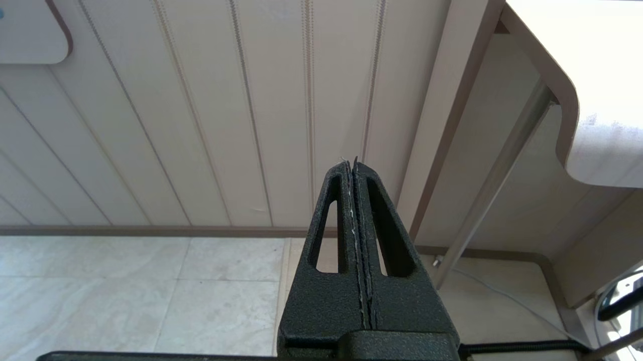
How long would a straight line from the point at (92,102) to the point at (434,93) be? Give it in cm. 63.9 centimeters
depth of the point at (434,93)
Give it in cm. 55.6 centimeters
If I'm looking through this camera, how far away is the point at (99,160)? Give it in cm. 73.8 centimeters
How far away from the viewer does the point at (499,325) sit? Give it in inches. 31.7 inches
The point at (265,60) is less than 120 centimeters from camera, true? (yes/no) Yes
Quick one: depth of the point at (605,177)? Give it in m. 0.247 meters
